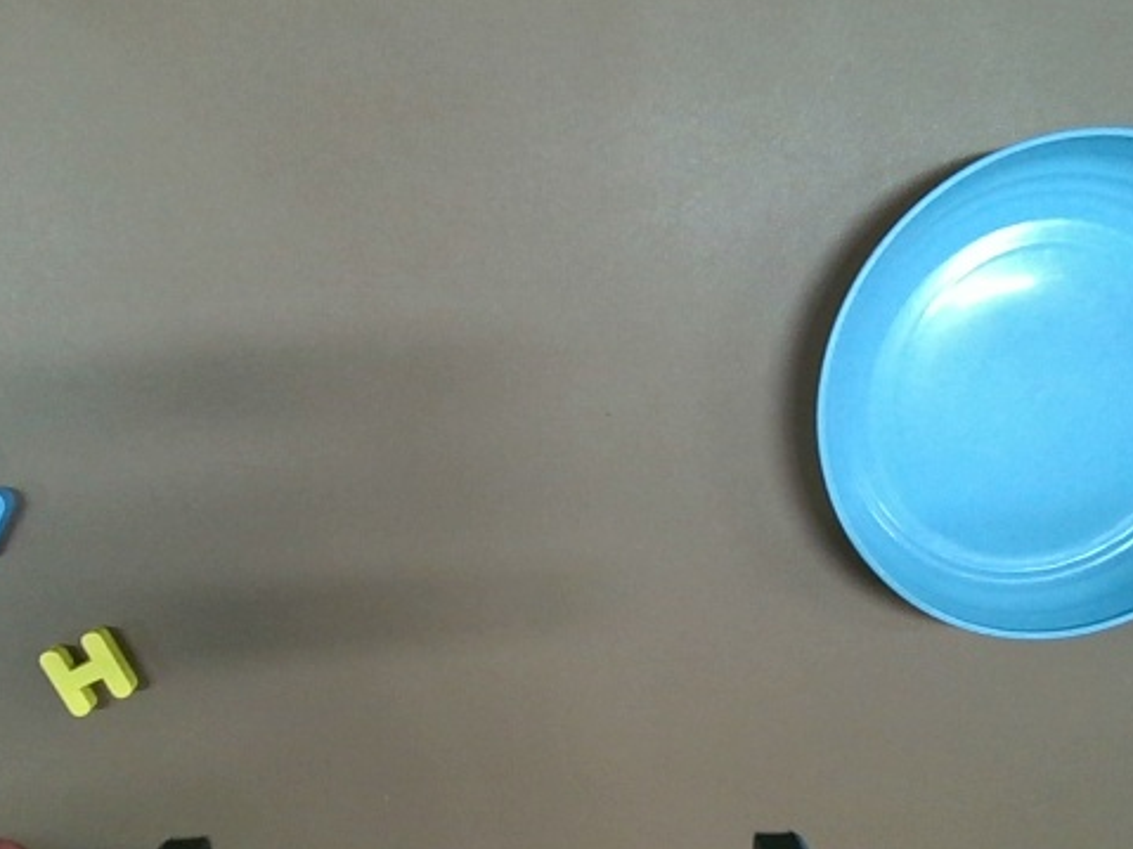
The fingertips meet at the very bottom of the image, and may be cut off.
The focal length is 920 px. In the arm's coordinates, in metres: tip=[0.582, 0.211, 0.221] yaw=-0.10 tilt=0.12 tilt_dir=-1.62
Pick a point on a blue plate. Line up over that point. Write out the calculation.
Blue plate: at (1075, 379)
Where the gripper would land: (510, 530)
Gap right in the picture ≈ 0.231 m
Gap up in the picture ≈ 0.059 m
Picture right, in the arm's axes = (cos(yaw), sin(yaw)) = (cos(-0.10), sin(-0.10)) = (0.995, -0.100)
Picture up, in the arm's axes = (-sin(yaw), cos(yaw)) = (0.100, 0.995)
Move = gap right * picture right + gap up * picture up = 0.231 * (0.995, -0.100) + 0.059 * (0.100, 0.995) = (0.236, 0.036) m
New position = tip + move = (0.582, 0.211) + (0.236, 0.036) = (0.818, 0.247) m
Distance to move = sqrt(0.236^2 + 0.036^2) = 0.239 m
Lined up before moving (within 0.02 m)? 0.239 >= 0.02, so no
